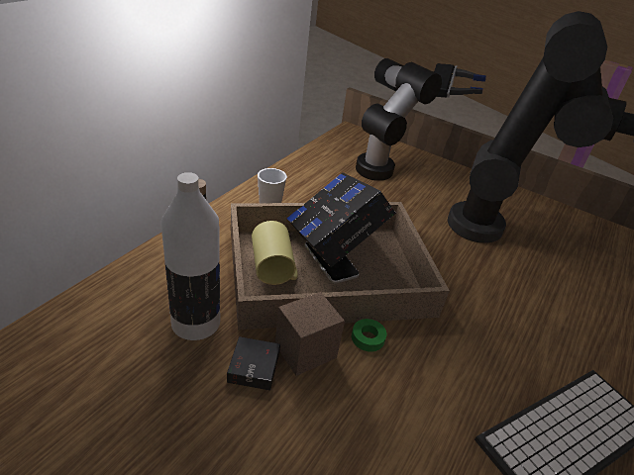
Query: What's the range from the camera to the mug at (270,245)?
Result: 961 mm
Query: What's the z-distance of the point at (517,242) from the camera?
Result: 1230 mm
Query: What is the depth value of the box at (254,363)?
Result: 825 mm
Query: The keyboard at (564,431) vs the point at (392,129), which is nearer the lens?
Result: The keyboard at (564,431)
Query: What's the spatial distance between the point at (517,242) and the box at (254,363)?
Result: 752 mm
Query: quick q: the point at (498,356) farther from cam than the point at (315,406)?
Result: Yes
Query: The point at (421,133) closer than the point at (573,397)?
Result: No
